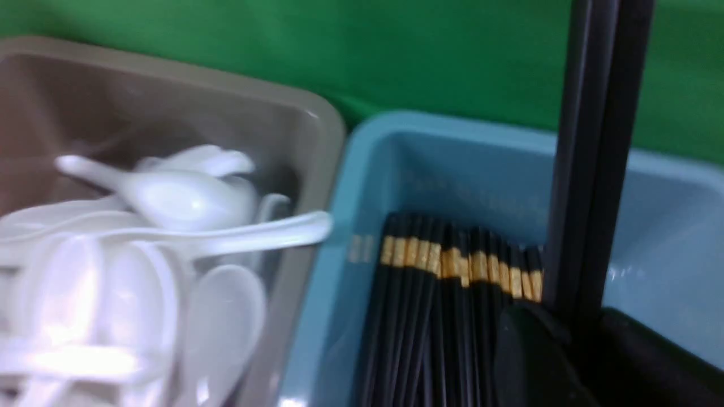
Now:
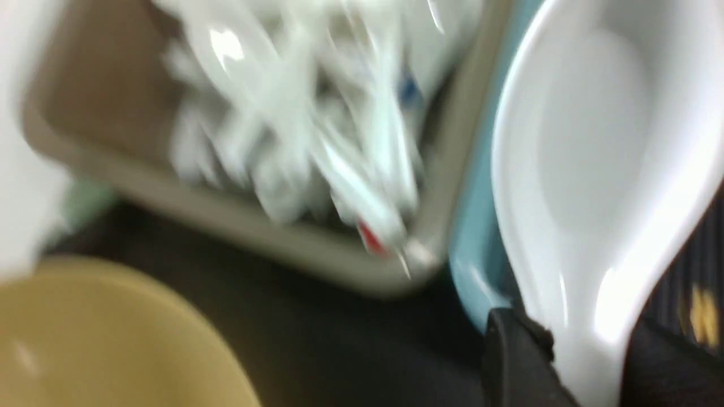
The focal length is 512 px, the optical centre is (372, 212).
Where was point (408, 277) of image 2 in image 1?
out of view
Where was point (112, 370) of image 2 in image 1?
out of view
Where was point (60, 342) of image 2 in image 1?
out of view
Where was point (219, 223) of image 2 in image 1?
out of view
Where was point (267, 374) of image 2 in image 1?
out of view
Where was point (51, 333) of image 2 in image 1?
out of view
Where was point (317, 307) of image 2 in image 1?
out of view
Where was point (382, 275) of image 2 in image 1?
out of view
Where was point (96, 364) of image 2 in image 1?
out of view
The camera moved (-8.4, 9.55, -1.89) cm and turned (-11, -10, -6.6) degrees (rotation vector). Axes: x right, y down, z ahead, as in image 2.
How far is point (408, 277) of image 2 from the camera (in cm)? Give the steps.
Same point in image 1: out of view, so can't triangulate
Depth by eye ≈ 24.2 cm
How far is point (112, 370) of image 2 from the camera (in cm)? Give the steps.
Same point in image 1: out of view, so can't triangulate
Depth by eye ≈ 29.4 cm
